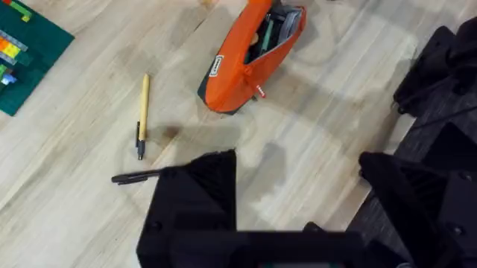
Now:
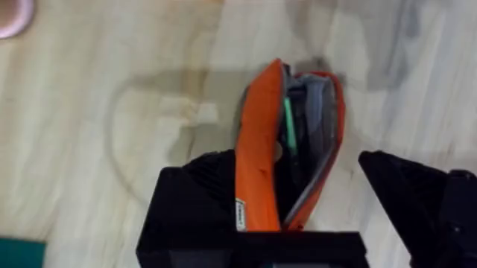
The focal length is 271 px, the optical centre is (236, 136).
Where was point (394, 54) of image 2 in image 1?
[346, 31]
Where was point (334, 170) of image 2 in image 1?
[284, 82]
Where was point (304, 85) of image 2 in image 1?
[286, 13]
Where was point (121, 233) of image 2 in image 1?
[130, 55]
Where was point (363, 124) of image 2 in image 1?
[312, 63]
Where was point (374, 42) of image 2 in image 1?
[337, 18]
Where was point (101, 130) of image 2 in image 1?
out of view
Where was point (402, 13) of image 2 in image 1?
[358, 10]
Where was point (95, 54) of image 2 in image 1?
out of view
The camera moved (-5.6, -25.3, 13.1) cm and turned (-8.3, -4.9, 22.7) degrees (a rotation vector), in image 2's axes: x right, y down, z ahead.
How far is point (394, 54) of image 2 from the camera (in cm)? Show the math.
Match in image 1: (346, 31)
Lens distortion: small
Without the rotation = (346, 31) rotated by (8.3, 4.9, -22.7) degrees = (320, -66)
Shift in y = -66 - 54 = -120 px
Pixels from centre = -66 - 136 = -202 px
Depth = (focal length * move down - pixels from centre * move ahead) / shift = (271 * (-25.3) - (-202) * 13.1) / (-120) = (-6856.3 - (-2646.2)) / (-120) = -4210.1 / (-120) = 35.1 cm
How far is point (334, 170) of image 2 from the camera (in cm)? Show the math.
Match in image 1: (284, 82)
Lens distortion: small
Without the rotation = (284, 82) rotated by (8.3, 4.9, -22.7) degrees = (276, 19)
Shift in y = 19 - 170 = -151 px
Pixels from centre = 19 - 136 = -117 px
Depth = (focal length * move down - pixels from centre * move ahead) / shift = (271 * (-25.3) - (-117) * 13.1) / (-151) = (-6856.3 - (-1532.7)) / (-151) = -5323.6 / (-151) = 35.3 cm
